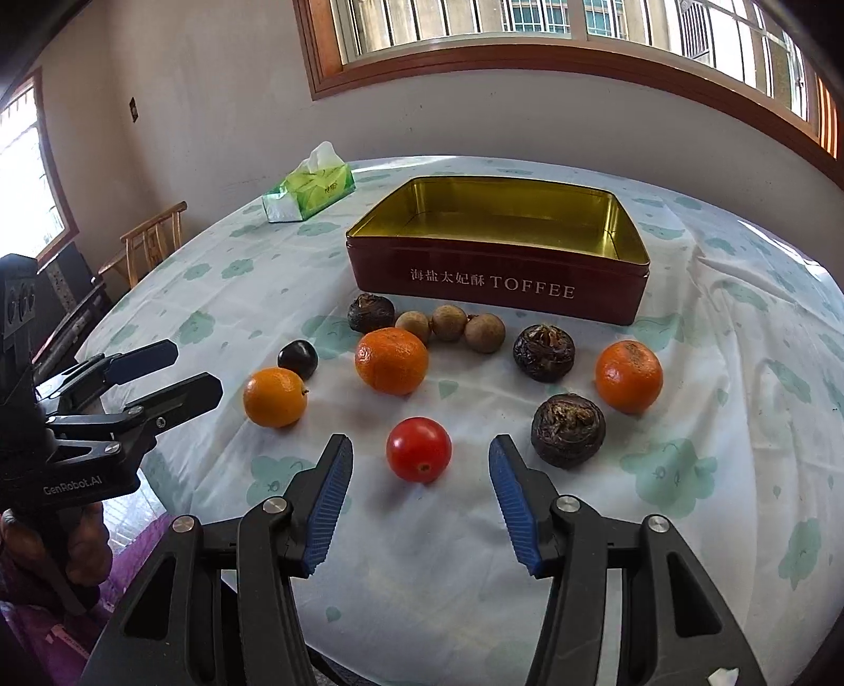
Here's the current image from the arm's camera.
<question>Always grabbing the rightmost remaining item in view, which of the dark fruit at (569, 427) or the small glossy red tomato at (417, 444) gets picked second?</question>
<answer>the small glossy red tomato</answer>
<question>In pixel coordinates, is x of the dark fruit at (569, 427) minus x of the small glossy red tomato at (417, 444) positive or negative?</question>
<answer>positive</answer>
